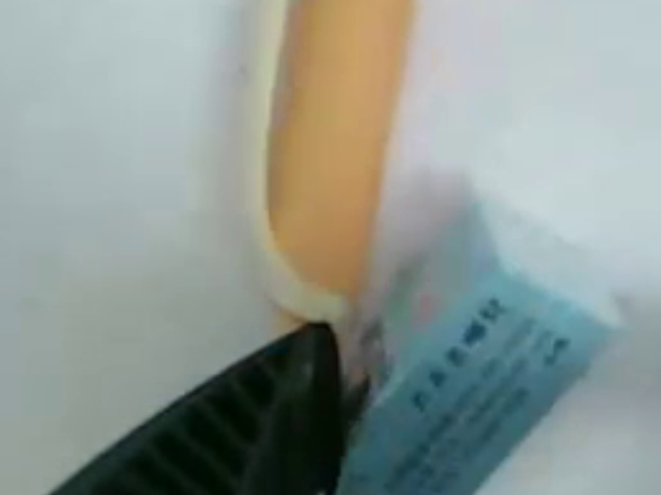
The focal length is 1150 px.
[request] Say which is more distant from the camera: point (11, 447) or point (185, 462).
[reply] point (11, 447)
[request] How far away does point (365, 129) sit from the point where this was shot?
[reply] about 13.7 cm
[request] What is the depth value of the light blue eraser at (439, 419)?
[reply] about 12.9 cm
[request] Could you estimate how far point (221, 96) is from the camera?
[reply] about 14.1 cm
[request] need distance the light blue eraser at (439, 419) to point (11, 447)
[reply] about 6.1 cm
[request] Estimate the distance from the camera to point (257, 191).
[reply] about 14.3 cm
